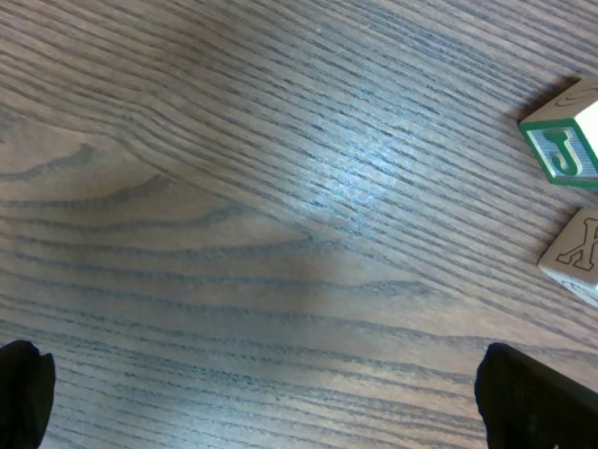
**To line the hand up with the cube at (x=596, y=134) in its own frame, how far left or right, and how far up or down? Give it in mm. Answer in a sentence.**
The alignment correction needed for the cube at (x=596, y=134) in the gripper frame is 113 mm to the right and 36 mm up.

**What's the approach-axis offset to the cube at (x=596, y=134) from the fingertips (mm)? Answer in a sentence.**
The along-axis distance from the fingertips to the cube at (x=596, y=134) works out to 64 mm.

